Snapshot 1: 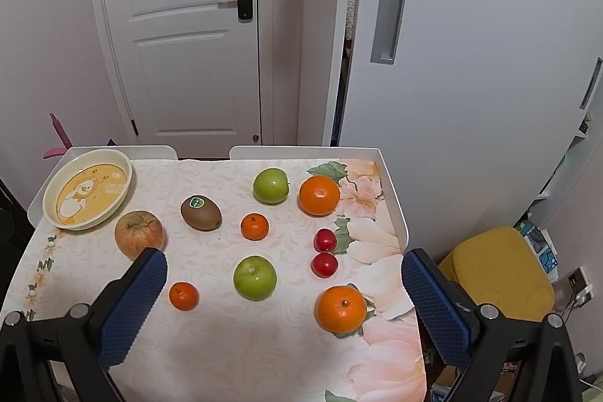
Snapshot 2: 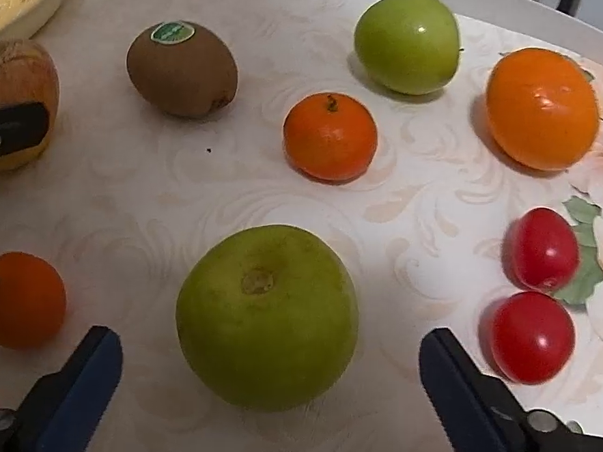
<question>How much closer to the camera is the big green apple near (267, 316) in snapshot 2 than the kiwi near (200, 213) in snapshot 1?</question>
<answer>0.283 m</answer>
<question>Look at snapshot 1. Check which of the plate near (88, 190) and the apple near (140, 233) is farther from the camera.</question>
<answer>the plate</answer>
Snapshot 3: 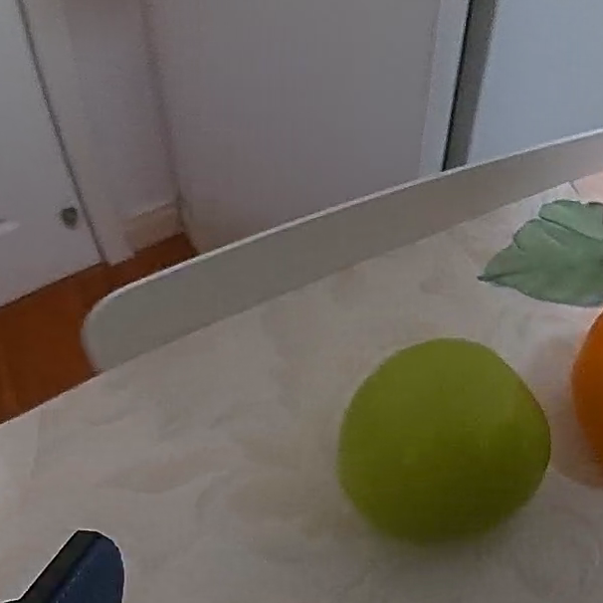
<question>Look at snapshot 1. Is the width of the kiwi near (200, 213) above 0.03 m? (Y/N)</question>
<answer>Y</answer>
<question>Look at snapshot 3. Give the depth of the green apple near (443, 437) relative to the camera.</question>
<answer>0.141 m</answer>
